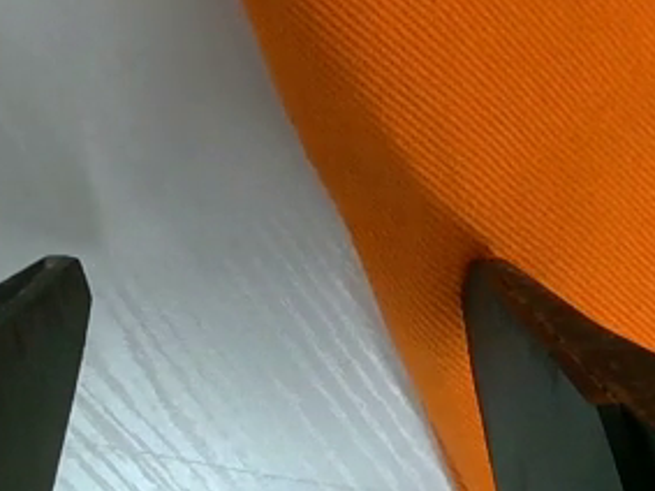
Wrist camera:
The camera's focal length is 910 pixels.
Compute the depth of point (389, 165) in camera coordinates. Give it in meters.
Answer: 0.154
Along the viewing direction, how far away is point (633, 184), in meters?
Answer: 0.162
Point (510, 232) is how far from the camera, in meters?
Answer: 0.159
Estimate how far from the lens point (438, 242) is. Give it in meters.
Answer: 0.160
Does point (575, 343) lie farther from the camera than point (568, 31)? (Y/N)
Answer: N.
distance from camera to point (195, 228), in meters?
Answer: 0.162
